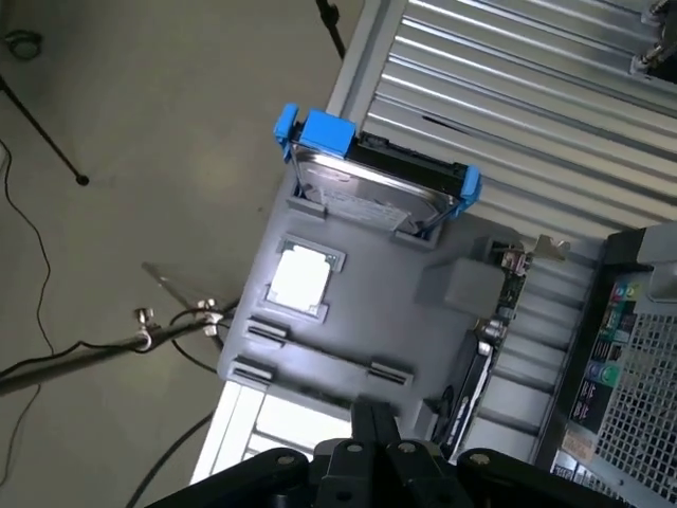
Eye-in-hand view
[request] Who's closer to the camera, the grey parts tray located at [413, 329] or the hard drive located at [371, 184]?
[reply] the hard drive
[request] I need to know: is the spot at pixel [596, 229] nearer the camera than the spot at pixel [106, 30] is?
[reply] yep
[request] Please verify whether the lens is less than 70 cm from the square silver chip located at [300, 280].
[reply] yep
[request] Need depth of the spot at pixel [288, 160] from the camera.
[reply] ~25.3 cm
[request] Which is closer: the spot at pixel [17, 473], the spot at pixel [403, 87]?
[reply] the spot at pixel [403, 87]
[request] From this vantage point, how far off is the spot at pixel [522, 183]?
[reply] ~38.2 cm
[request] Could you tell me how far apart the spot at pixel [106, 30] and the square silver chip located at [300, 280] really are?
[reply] ~141.8 cm
